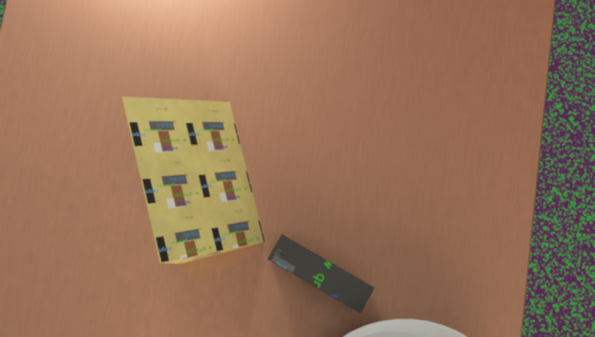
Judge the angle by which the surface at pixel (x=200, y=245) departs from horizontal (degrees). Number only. 51
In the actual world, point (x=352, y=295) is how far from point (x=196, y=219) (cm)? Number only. 16.7
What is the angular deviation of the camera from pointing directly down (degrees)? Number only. 8
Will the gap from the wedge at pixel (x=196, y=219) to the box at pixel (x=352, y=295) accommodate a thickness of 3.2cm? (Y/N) N
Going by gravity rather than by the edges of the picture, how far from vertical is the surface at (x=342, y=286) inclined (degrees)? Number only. 90
